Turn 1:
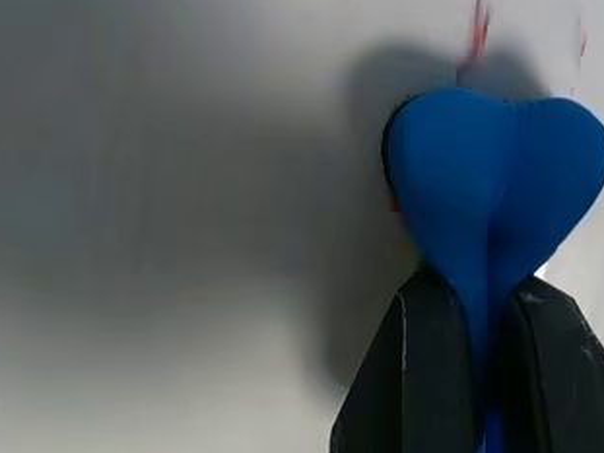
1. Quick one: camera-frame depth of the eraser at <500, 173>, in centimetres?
Approximately 11.5 centimeters
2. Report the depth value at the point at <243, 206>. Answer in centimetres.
Approximately 12.4 centimeters
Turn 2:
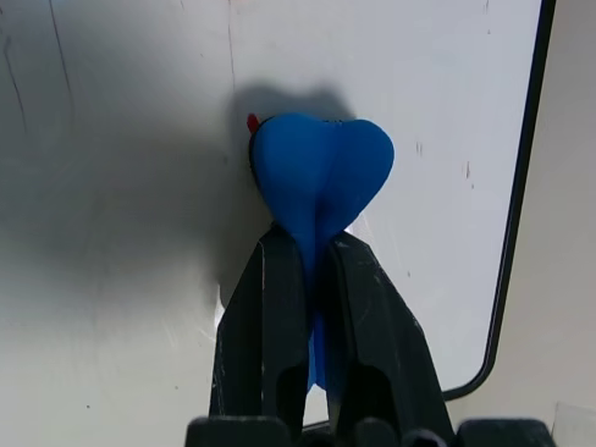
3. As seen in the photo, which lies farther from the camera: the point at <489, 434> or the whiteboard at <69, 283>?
The whiteboard at <69, 283>
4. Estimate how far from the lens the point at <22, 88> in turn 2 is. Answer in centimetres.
Approximately 10.3 centimeters
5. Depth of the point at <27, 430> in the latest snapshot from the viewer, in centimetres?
Approximately 12.8 centimeters
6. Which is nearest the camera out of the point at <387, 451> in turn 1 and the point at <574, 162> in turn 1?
The point at <387, 451> in turn 1
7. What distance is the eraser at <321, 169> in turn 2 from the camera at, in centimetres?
Approximately 11.9 centimeters
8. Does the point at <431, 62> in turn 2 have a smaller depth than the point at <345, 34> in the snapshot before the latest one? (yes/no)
No
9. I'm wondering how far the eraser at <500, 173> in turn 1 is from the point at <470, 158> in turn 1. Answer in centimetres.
Approximately 0.5 centimeters
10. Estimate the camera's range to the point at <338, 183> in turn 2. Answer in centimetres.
Approximately 12.0 centimeters
